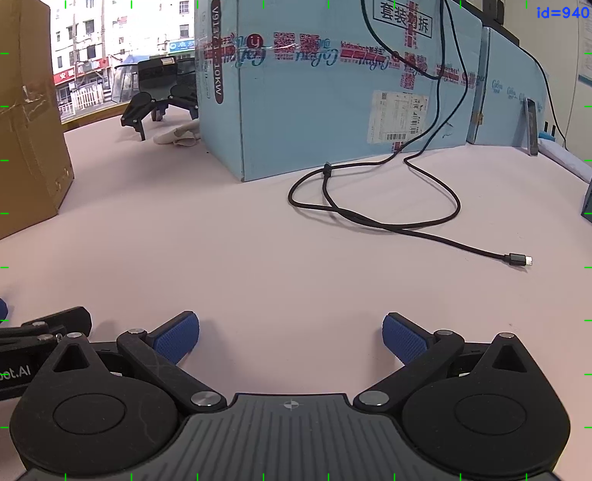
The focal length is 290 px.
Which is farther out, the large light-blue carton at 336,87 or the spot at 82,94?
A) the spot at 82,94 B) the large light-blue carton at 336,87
A
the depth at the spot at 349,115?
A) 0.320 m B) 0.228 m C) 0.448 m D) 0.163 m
A
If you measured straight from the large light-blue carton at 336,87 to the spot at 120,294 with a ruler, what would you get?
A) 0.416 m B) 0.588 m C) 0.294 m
C
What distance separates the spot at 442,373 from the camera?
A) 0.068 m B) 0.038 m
A
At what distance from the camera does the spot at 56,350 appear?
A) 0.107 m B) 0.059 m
B
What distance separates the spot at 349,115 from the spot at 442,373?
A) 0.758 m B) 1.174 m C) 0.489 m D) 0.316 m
D
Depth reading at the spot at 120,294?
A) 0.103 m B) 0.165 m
B
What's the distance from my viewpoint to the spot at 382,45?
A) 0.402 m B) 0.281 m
B
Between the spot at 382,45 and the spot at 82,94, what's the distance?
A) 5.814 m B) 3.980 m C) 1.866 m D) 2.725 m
B
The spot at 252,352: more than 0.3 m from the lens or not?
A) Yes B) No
B
